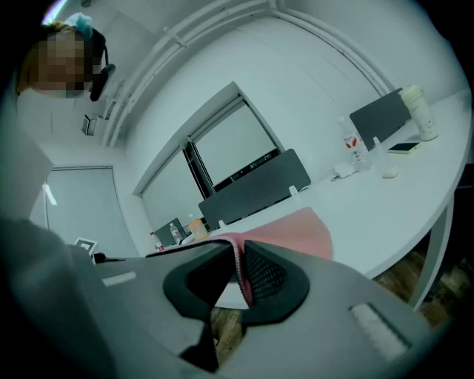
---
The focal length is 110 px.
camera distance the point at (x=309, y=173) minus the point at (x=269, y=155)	-10.8 in.
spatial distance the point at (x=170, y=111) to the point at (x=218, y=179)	37.9 in.
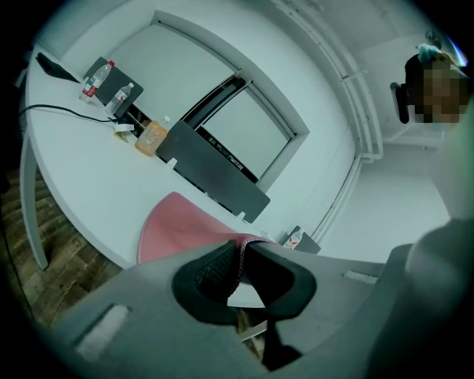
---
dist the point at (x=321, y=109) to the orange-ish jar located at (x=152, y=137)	59.8 in.
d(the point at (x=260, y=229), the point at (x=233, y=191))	17.7 in.
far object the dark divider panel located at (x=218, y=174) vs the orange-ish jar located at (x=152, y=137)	The dark divider panel.
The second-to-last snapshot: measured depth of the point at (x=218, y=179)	41.6 in.
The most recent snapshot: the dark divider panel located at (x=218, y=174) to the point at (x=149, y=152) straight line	14.8 in.
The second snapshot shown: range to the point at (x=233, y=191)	27.5 in.
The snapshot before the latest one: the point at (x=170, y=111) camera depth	39.1 in.
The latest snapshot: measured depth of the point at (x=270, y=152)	40.1 in.
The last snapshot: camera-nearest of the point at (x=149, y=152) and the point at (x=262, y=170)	The point at (x=149, y=152).
